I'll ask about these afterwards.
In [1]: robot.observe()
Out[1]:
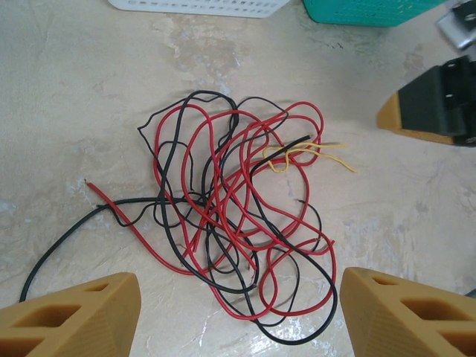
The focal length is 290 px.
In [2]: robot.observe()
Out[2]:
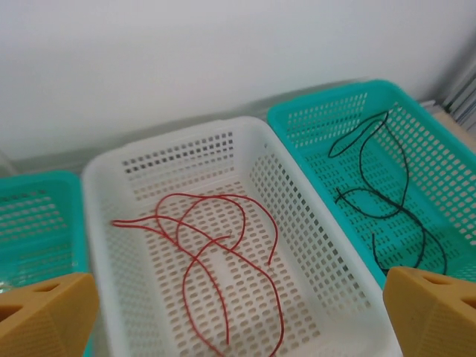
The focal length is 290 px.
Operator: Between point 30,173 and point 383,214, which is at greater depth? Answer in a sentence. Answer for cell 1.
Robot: Between point 30,173 and point 383,214, the one lying at greater depth is point 383,214.
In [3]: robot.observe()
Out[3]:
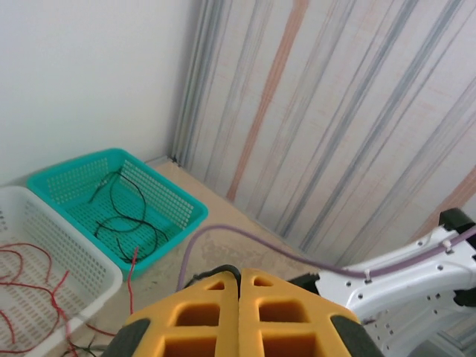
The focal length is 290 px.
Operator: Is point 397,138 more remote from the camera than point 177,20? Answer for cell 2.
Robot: yes
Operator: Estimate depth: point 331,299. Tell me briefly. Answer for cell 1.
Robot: Along the camera's viewing axis, point 331,299 is 29.2 centimeters out.
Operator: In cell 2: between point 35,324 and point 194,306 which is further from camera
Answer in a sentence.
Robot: Out of point 35,324 and point 194,306, the one further from the camera is point 194,306.
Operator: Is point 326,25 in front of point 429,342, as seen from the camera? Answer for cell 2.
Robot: no
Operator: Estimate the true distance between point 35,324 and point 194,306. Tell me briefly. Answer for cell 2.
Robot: Going straight from point 35,324 to point 194,306 covers 33.1 centimeters.
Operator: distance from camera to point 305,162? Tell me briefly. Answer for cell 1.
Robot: From the lens, point 305,162 is about 32.5 centimeters away.
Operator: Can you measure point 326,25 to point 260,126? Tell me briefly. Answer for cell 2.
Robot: The Euclidean distance from point 326,25 to point 260,126 measures 19.9 centimeters.
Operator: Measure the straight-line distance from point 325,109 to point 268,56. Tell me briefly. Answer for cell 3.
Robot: distance from point 325,109 to point 268,56 is roughly 21.0 centimeters
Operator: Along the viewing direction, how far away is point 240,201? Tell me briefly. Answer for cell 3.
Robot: The distance from the camera to point 240,201 is 100.4 centimeters.
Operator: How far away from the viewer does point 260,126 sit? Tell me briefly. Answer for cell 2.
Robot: The camera is separated from point 260,126 by 43.1 centimeters.
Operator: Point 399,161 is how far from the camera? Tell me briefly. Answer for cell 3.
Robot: Along the camera's viewing axis, point 399,161 is 68.6 centimeters out.
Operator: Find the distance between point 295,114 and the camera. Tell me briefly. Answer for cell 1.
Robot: The camera is separated from point 295,114 by 31.3 centimeters.
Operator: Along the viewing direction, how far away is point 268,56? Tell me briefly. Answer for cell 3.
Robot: The camera's distance to point 268,56 comes out to 77.9 centimeters.
